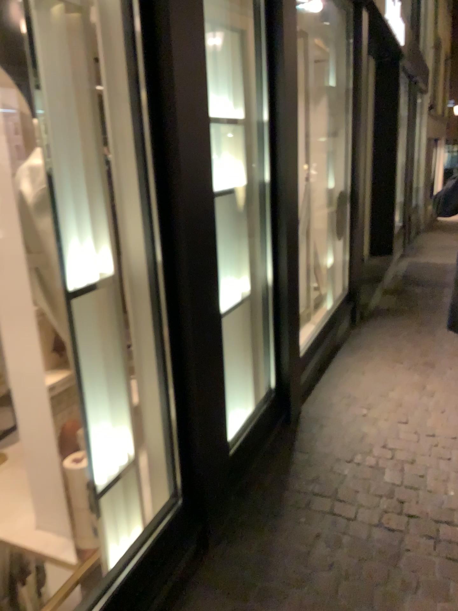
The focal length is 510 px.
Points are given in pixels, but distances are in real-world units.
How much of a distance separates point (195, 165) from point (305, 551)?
1414mm

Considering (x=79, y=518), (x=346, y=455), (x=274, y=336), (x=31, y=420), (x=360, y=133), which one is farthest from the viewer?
(x=360, y=133)

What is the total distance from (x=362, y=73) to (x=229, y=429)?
3.43m

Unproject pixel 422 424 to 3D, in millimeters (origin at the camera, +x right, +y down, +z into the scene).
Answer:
(1058, 686, 2797)

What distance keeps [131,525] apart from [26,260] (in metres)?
1.14

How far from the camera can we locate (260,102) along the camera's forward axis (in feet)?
7.69

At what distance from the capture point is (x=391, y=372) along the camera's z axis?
11.7 ft

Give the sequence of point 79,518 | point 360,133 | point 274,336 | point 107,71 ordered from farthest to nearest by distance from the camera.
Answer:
1. point 360,133
2. point 274,336
3. point 79,518
4. point 107,71

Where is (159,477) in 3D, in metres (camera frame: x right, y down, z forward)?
(-0.25, 0.65, 1.87)

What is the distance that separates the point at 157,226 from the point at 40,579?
1348mm

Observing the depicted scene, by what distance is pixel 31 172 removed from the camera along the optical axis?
1897mm

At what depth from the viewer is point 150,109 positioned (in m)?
1.46

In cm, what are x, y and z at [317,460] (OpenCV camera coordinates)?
(43, 78, 247)

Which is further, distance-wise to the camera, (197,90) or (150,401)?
(150,401)

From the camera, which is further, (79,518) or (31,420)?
(79,518)

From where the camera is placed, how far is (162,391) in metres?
1.76

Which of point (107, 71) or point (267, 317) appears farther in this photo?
point (267, 317)

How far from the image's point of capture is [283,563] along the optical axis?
1811mm

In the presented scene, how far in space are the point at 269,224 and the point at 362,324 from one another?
2418mm

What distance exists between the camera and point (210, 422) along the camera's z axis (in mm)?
1820

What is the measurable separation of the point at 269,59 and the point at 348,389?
2003mm

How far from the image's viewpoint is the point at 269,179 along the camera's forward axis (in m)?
2.45

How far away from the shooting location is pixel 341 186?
4.39m
